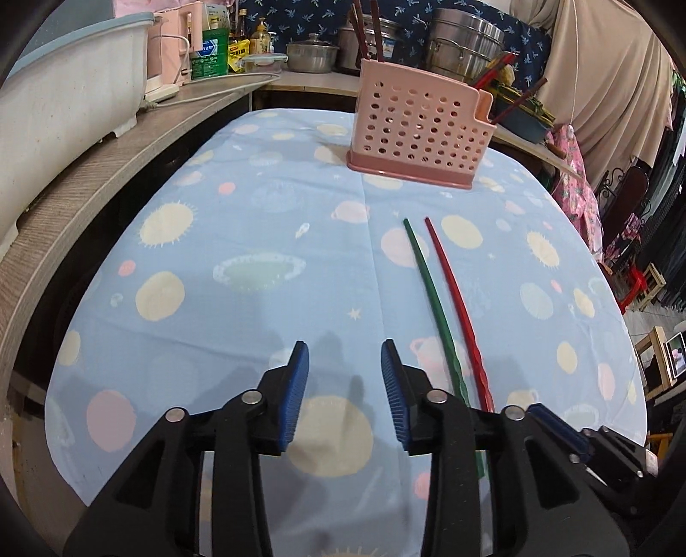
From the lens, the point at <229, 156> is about 315 mm away.
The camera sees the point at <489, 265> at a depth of 243 mm.
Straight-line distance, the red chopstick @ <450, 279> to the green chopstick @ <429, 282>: 24 mm.
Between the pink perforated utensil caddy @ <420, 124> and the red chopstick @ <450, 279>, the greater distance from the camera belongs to the pink perforated utensil caddy.
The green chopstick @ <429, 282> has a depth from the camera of 212 mm.
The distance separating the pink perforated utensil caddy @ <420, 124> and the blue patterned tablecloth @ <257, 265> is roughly 247 mm.
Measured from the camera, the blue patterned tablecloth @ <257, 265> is 206 mm away.
